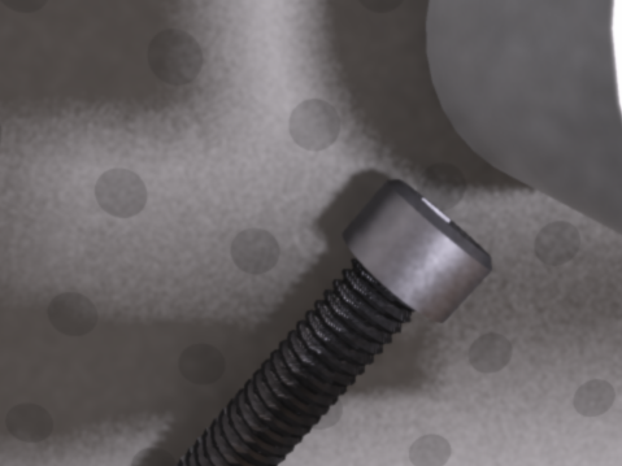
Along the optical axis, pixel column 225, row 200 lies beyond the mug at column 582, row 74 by 8 centimeters.
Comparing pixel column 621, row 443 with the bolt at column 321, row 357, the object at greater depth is pixel column 621, row 443.
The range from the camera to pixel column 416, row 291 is 11 centimeters.
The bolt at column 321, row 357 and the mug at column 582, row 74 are 8 centimeters apart.
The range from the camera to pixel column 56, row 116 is 13 centimeters.
